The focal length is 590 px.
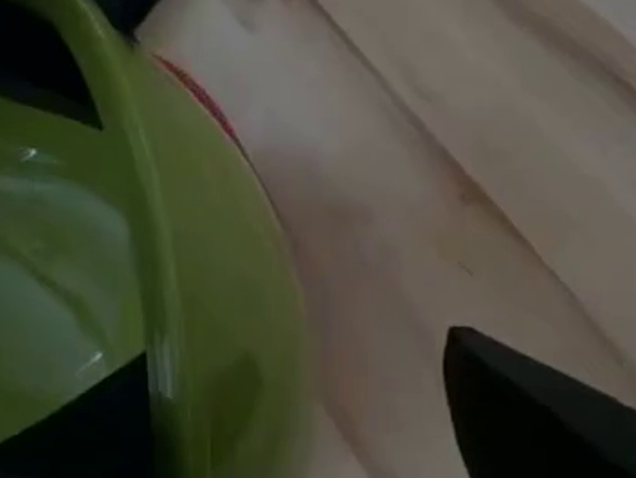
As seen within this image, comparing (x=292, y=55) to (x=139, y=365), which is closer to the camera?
(x=139, y=365)

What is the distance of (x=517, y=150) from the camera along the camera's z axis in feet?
0.989

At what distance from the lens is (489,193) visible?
30.5 cm

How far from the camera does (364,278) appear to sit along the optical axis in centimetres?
32.8

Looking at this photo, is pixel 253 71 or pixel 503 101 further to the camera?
pixel 253 71

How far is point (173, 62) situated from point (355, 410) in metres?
0.265

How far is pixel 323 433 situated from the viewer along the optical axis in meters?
0.327

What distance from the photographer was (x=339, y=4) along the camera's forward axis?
35.6cm

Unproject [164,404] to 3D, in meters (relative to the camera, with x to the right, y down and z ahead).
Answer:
(-0.020, 0.021, 0.074)

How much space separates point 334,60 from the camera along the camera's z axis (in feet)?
1.158

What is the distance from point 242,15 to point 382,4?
0.099m

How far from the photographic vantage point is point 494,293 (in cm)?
29.8

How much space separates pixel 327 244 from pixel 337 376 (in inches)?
2.92

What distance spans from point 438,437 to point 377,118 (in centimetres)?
17.4

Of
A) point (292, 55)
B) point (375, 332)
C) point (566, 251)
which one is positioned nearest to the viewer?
point (566, 251)

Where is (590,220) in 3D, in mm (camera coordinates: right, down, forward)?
(126, -8, 284)

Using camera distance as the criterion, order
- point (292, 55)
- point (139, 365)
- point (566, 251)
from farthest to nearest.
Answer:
point (292, 55)
point (566, 251)
point (139, 365)

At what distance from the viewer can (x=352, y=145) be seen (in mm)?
341

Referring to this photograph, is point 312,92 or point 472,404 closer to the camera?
point 472,404

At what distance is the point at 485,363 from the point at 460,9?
278mm

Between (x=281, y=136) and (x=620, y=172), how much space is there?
0.183 m

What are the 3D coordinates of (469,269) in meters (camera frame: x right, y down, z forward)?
(0.076, 0.016, 0.305)

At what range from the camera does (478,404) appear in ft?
0.302
